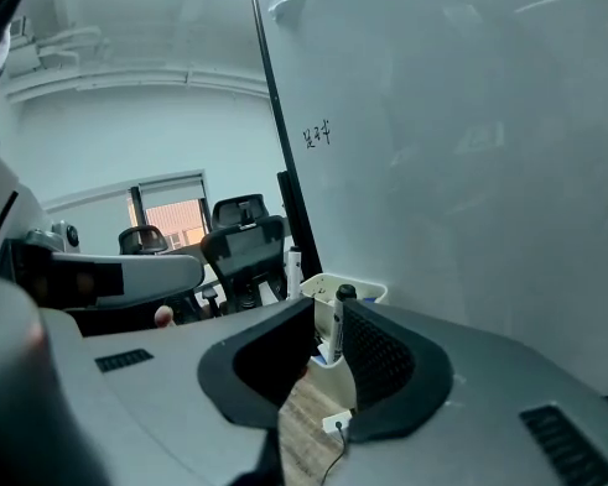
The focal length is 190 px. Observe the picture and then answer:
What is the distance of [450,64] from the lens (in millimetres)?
72

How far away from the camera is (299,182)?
259 millimetres

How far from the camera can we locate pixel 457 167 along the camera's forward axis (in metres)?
0.104

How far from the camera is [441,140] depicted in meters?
0.105

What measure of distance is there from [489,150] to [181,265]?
0.754ft

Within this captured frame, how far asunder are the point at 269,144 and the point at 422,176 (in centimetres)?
264.2

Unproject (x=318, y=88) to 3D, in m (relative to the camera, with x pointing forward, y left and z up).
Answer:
(0.171, -0.013, 0.178)

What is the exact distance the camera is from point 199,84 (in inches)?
61.72

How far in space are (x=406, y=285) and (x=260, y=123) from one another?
9.077 feet

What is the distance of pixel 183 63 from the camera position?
127.5cm

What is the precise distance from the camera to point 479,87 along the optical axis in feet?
0.217

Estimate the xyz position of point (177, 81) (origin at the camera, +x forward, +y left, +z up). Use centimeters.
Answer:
(138.9, 146.1, 168.1)

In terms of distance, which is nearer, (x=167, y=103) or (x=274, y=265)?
(x=274, y=265)

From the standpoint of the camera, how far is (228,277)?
1072 mm

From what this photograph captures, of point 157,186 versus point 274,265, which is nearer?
point 274,265

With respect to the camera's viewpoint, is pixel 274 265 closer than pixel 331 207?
No

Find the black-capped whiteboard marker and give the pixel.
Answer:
[337,327]

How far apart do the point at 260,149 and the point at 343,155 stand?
2.485 meters
